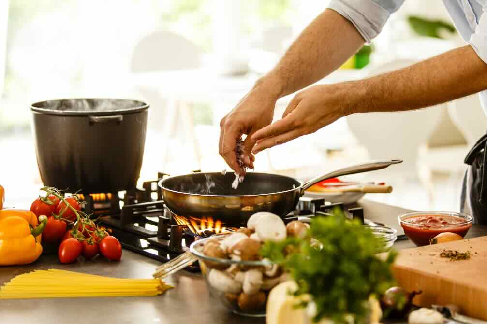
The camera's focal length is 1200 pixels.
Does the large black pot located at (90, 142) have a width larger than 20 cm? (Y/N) Y
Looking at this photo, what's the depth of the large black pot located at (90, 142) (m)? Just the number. 2.662
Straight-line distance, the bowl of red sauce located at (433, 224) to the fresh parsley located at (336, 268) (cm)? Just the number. 91.6
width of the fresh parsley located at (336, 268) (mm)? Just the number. 141
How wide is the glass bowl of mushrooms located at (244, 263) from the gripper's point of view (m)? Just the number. 0.167
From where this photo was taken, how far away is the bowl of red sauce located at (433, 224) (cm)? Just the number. 245.4
